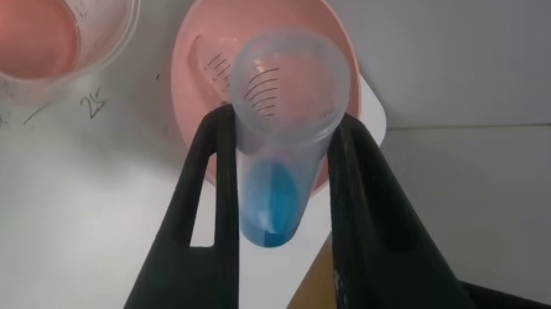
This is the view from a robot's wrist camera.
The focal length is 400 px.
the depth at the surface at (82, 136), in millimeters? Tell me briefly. Looking through the camera, the surface at (82, 136) is about 247mm away.
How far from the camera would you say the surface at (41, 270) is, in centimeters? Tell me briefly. The surface at (41, 270) has a depth from the camera of 23.5cm.
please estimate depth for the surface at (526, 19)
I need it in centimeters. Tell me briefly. The estimated depth of the surface at (526, 19) from the camera is 28.3cm.
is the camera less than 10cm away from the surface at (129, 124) no
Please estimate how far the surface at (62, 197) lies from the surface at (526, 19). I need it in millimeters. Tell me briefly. The 3D distance between the surface at (62, 197) and the surface at (526, 19) comes to 330mm.
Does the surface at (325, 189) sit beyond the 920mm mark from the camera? no
